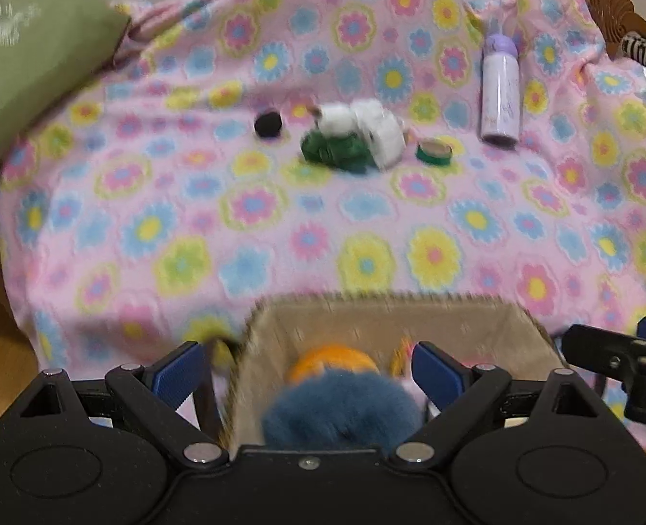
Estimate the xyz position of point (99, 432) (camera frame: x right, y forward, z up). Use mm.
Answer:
(-45, 57, -35)

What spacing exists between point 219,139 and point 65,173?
0.700ft

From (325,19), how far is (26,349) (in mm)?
1144

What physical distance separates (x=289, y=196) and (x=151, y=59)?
381 mm

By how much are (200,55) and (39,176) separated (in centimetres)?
31.1

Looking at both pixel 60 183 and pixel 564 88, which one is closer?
pixel 60 183

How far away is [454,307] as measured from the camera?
0.284 m

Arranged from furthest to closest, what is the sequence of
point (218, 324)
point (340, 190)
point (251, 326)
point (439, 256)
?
point (340, 190) > point (439, 256) > point (218, 324) > point (251, 326)

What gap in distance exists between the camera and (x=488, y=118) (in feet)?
1.570

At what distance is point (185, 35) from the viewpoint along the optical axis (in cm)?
45.9

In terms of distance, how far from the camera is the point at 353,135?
39.0cm

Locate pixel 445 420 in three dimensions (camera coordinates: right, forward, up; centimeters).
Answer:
(2.7, 7.0, -3.5)

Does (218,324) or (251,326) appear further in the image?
(218,324)

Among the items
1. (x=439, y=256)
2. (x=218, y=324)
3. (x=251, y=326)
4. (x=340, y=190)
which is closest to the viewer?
(x=251, y=326)

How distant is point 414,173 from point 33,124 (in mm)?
500

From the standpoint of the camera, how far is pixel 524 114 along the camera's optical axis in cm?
48.9

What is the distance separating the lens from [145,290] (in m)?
0.281

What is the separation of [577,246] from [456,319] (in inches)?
7.73

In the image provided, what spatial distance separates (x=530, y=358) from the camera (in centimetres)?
25.3

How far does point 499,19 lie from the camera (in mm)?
469

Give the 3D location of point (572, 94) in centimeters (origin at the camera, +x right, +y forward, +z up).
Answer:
(39.1, 41.4, 26.0)

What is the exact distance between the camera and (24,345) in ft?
2.595

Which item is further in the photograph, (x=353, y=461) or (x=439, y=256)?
(x=439, y=256)
